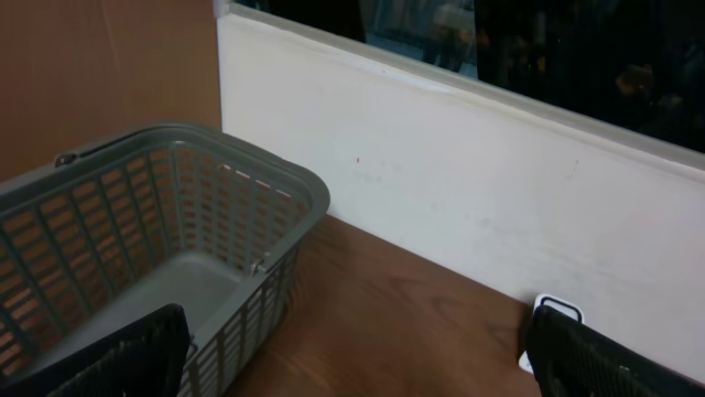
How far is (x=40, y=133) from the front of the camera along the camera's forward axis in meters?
0.465

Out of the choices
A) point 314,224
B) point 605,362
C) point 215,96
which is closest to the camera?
point 605,362

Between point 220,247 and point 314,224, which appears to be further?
point 220,247

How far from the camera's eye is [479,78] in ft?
1.936

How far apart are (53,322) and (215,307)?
0.207 metres

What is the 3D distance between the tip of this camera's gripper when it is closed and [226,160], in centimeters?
46.7

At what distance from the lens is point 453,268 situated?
0.768 metres

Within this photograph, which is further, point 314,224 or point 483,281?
point 483,281

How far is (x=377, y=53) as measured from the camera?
0.621 meters

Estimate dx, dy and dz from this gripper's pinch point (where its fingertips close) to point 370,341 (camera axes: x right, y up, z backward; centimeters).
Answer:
(2.7, -20.7, -51.1)

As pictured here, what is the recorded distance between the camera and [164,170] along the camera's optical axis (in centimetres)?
53.5

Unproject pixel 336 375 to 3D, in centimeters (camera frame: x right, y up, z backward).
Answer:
(-2.9, -27.3, -55.2)

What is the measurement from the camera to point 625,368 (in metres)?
0.061

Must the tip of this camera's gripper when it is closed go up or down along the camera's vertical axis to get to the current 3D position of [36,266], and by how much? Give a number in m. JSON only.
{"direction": "down", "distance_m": 0.045}

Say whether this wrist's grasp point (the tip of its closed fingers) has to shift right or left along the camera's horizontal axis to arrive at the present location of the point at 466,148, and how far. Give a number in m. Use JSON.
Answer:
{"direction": "right", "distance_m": 0.193}

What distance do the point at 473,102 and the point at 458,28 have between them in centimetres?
11.7

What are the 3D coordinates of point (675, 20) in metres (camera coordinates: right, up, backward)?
(0.413, 0.231, -0.458)

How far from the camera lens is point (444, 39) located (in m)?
0.579

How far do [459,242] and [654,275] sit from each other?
323mm

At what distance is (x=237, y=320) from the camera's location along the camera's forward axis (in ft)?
1.160

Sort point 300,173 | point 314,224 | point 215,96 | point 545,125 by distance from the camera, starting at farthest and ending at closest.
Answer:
point 215,96, point 545,125, point 300,173, point 314,224

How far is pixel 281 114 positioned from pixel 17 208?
0.461 m

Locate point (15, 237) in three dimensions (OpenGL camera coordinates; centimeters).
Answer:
(-36.5, -4.1, -38.0)

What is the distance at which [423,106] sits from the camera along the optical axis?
24.11 inches

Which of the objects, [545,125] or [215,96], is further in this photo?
[215,96]

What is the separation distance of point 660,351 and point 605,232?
0.288m

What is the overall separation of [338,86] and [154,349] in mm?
622
